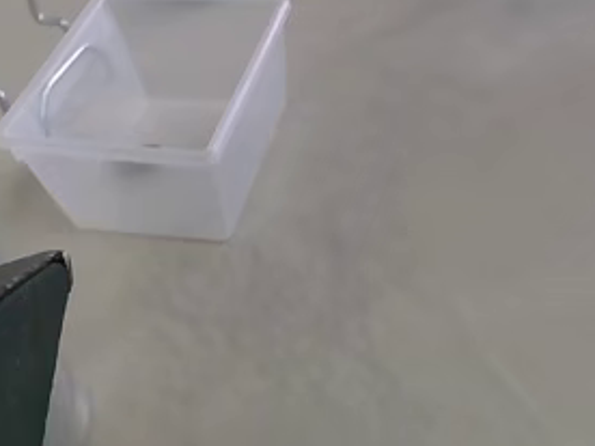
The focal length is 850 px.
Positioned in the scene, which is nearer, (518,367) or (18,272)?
(18,272)

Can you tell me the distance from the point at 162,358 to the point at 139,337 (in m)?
0.013

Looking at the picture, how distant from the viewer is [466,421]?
23.1 cm

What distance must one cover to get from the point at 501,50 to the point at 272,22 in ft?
0.320

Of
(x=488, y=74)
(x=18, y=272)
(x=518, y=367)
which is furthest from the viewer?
(x=488, y=74)

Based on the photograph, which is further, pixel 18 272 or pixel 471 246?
pixel 471 246

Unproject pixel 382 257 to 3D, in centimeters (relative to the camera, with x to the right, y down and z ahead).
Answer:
(2.7, 1.1, 27.6)

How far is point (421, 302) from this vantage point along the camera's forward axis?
26.1 cm

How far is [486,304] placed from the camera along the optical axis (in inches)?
10.11

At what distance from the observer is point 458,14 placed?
1.183ft

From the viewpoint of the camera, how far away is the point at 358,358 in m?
0.250

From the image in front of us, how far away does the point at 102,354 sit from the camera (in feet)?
0.867

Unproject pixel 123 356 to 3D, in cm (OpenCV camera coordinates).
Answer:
(-5.4, 4.2, 26.2)

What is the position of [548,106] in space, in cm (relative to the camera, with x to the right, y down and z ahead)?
(9.2, -4.3, 31.4)

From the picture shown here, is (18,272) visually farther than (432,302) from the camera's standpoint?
No

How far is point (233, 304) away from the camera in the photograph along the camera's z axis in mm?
271

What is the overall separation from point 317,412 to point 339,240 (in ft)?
0.215

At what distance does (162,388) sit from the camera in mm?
252

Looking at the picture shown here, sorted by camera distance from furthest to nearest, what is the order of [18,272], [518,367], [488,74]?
[488,74], [518,367], [18,272]

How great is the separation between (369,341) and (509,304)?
0.043 metres

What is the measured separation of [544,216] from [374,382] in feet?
0.270

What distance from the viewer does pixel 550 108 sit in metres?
0.313

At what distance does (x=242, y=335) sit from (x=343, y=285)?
0.036m
